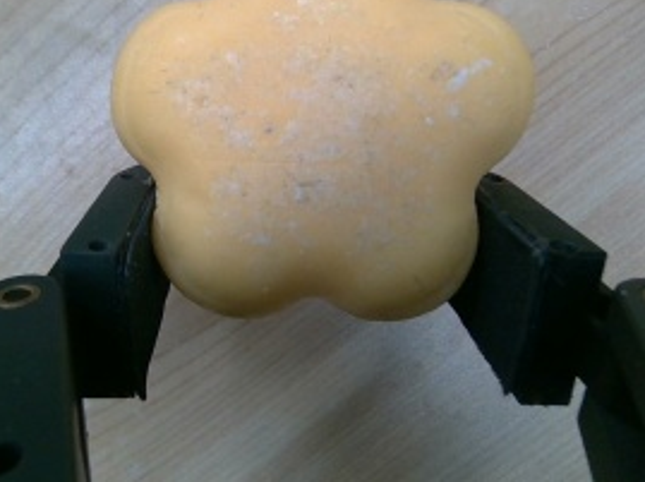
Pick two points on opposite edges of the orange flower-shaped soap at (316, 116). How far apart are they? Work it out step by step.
True size ≈ 6.0 cm
Opposite edges: (113, 116), (528, 116)
Size in pixels = 528 - 113 = 415 px
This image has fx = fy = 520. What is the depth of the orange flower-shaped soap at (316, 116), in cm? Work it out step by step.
Depth = focal length · true size / size in pixels = 520 · 6.0 / 415 = 7.5 cm
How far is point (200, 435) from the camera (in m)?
0.133
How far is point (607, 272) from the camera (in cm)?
12.3
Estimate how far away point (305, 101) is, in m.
0.072
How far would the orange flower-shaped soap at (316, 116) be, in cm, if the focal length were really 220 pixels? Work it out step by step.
Depth = focal length · true size / size in pixels = 220 · 6.0 / 415 = 3.2 cm
